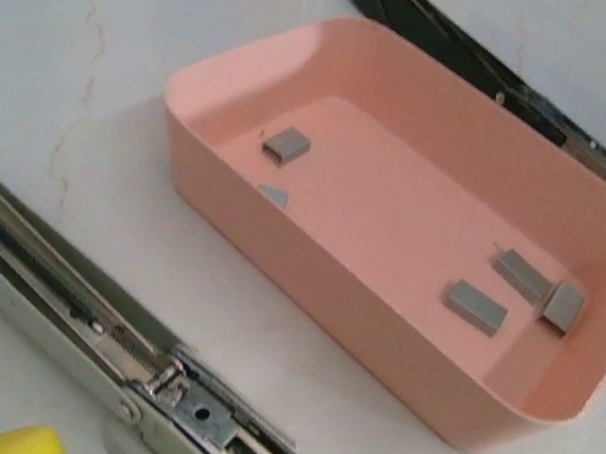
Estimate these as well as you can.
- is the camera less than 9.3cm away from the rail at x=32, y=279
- No.
